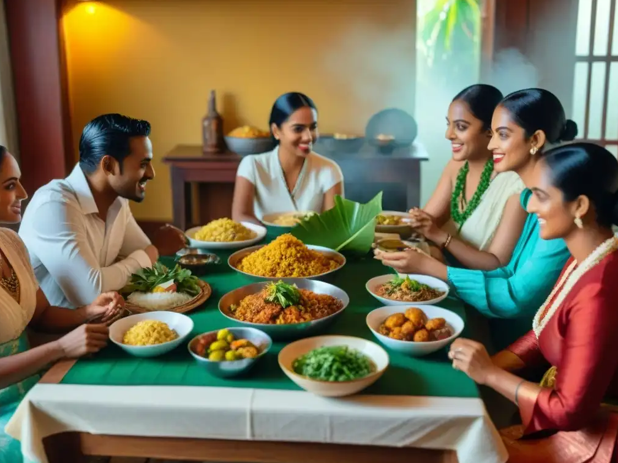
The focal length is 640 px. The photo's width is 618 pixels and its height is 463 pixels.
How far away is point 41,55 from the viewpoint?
438cm

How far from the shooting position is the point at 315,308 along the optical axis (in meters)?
1.79

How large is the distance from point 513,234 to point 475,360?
3.34 feet

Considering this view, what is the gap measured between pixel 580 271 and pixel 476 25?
144 inches

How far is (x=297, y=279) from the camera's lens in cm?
208

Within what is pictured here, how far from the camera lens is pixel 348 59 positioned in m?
4.71

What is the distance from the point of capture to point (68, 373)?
1.55 meters

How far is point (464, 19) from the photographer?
4.80 m

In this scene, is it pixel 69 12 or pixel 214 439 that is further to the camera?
pixel 69 12

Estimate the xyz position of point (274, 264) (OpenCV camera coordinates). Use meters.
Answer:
(-0.12, 0.11, 2.19)

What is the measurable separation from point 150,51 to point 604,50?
3.17 metres

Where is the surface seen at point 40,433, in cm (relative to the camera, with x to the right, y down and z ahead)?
(-62, 46, 145)

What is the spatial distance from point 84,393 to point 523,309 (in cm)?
138

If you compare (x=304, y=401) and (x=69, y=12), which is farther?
(x=69, y=12)

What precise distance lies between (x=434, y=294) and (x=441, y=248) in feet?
2.55

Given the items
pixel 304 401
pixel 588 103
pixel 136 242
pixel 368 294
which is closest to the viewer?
pixel 304 401

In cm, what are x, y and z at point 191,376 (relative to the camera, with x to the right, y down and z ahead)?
(-28, 35, 153)

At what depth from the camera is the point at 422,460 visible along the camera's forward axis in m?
1.46

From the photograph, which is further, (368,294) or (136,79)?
(136,79)

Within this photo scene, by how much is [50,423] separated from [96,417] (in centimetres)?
12

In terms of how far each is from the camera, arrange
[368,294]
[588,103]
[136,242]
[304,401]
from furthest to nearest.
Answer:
[588,103] > [136,242] > [368,294] > [304,401]

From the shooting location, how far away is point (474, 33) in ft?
15.8

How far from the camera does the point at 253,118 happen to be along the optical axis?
15.8 feet
